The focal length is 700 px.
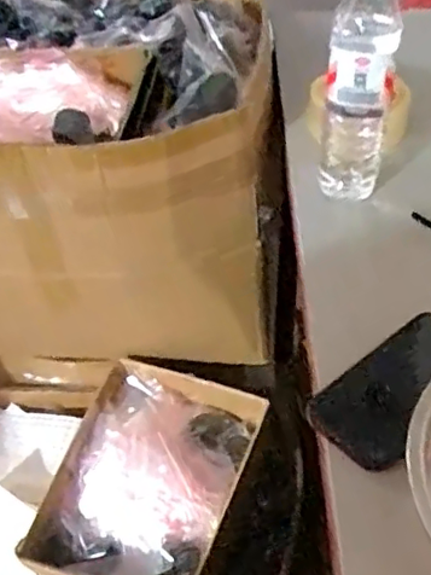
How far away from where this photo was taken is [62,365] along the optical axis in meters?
1.096

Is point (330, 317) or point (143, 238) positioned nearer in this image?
point (330, 317)

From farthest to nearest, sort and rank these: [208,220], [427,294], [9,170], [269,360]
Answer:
[269,360], [208,220], [9,170], [427,294]

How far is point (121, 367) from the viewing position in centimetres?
102.1

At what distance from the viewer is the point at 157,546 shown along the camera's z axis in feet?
2.882

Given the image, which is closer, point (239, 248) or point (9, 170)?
point (9, 170)

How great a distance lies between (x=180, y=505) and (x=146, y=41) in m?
0.584

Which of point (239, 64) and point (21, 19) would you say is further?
point (21, 19)

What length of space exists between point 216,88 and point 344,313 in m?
0.338

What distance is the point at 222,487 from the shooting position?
0.907 m

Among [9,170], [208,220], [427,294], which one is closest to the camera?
[427,294]

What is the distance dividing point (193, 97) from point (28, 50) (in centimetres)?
22.9

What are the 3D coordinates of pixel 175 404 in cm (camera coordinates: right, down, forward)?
(-5.9, 17.4, 101.7)

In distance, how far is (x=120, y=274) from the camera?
0.903 meters

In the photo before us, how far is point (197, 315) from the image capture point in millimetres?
978

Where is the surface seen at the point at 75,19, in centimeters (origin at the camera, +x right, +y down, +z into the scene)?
(-18.3, -34.4, 101.9)

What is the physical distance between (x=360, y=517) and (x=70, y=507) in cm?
49.7

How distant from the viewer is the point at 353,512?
1.848ft

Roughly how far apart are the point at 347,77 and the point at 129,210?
269 millimetres

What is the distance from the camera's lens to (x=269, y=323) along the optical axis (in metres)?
1.002

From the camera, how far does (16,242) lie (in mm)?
864

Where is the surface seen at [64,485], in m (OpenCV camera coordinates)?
(-0.207, 0.271, 0.931)

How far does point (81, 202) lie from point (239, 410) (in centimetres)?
38.2
